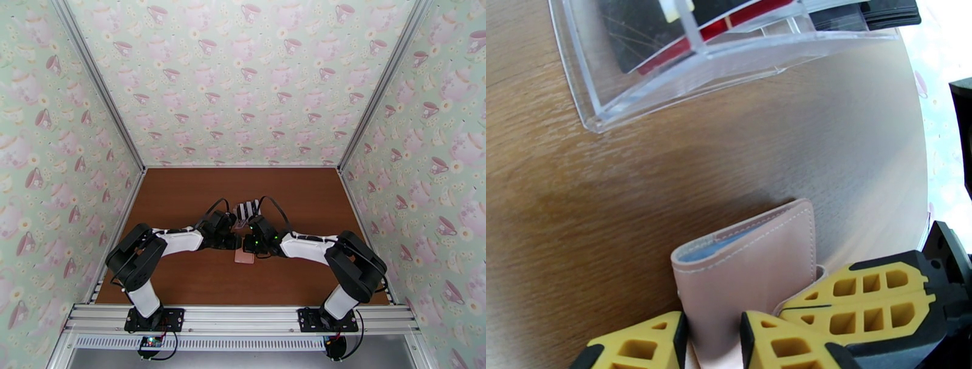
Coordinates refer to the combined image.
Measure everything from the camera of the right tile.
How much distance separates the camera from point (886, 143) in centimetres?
20.2

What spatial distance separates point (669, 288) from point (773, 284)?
0.04 metres

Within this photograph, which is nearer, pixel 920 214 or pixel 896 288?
pixel 896 288

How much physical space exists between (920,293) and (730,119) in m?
0.11

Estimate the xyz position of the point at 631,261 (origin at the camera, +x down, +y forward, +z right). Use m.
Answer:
(0.024, 0.080, -0.029)

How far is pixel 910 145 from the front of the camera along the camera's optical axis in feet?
0.90

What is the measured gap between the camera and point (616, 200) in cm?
7.7

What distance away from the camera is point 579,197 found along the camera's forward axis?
2.75 inches

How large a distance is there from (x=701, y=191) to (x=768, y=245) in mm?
32

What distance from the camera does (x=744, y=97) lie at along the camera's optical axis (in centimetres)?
10.2

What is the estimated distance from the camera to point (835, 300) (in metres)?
0.09

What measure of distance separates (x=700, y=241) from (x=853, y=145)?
0.13m

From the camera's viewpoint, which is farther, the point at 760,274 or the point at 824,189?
the point at 824,189

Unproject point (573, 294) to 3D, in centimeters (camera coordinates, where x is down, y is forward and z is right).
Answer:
(3.4, 6.9, -4.8)

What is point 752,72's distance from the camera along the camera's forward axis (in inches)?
4.07

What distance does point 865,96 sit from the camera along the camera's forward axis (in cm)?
17.3

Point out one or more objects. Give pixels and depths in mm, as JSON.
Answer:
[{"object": "pink card holder", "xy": [753, 266], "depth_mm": 89}, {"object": "brown counter", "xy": [577, 183], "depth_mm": 69}]

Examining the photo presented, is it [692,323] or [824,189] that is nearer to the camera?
[692,323]
